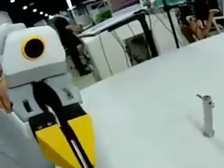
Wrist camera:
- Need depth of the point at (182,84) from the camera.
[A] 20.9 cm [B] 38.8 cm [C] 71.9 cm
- B
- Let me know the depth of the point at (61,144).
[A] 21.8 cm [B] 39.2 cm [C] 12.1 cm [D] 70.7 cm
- C
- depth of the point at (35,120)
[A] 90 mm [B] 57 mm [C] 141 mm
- C
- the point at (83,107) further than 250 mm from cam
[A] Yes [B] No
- A
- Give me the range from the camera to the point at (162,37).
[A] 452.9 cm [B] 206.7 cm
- B
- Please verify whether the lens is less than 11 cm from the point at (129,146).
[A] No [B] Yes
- A
